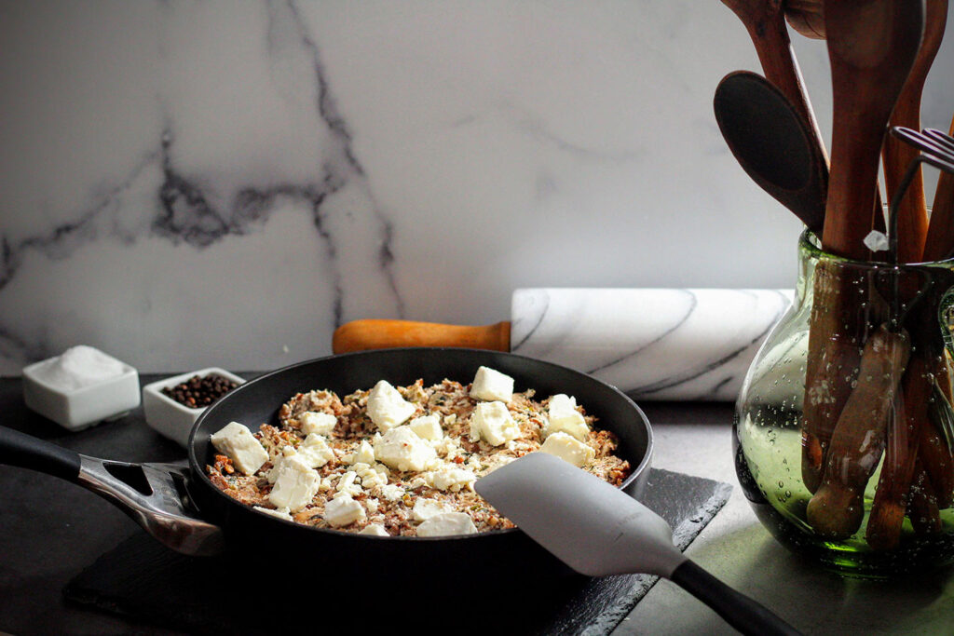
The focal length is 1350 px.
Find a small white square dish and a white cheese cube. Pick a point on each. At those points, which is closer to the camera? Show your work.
Small white square dish: pixel (80, 387), depth ≈ 87.4 cm
White cheese cube: pixel (403, 450), depth ≈ 71.9 cm
Depths: 71.9 < 87.4
Closer: white cheese cube
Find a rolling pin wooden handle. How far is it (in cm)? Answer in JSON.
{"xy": [419, 334], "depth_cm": 92.6}
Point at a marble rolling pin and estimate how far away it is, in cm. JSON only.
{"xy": [611, 338], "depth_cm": 89.5}
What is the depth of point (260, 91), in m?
0.908
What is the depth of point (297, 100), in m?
0.911
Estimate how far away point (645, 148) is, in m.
0.930
